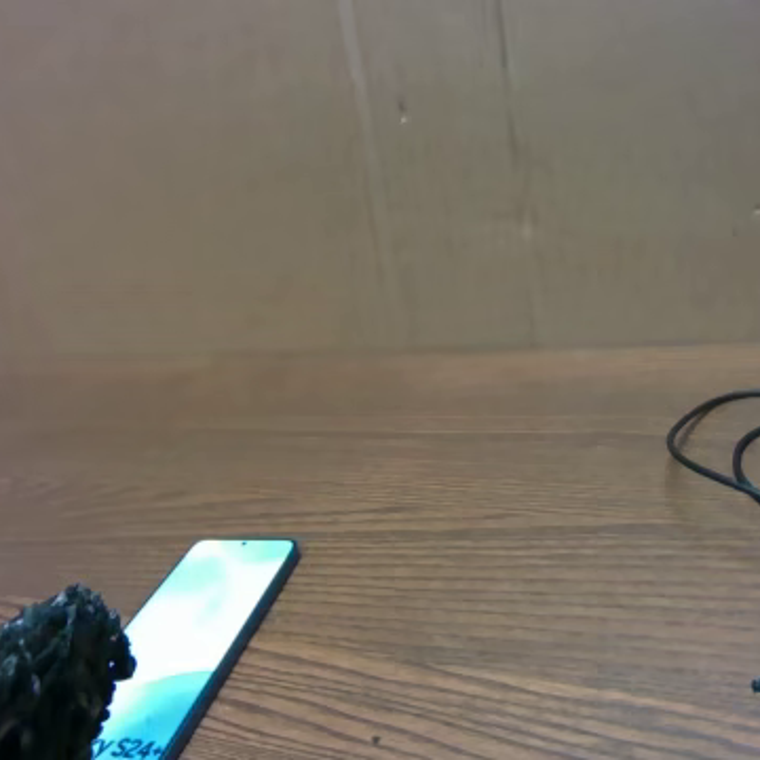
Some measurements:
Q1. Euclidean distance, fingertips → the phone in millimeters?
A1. 327

